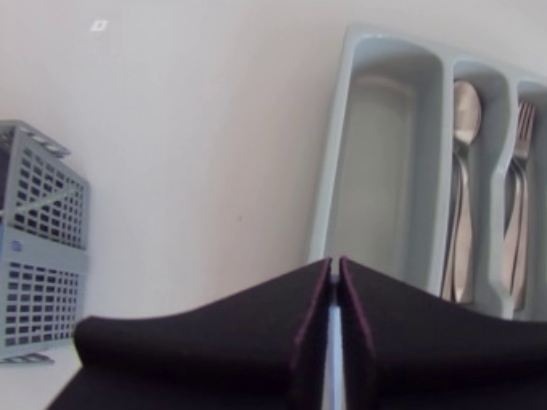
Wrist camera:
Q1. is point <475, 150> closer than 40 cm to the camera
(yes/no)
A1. yes

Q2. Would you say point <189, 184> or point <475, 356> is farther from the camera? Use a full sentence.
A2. Of point <189, 184> and point <475, 356>, the more distant from the viewpoint is point <189, 184>.

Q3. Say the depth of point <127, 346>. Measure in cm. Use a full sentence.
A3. From the lens, point <127, 346> is about 4.2 cm away.

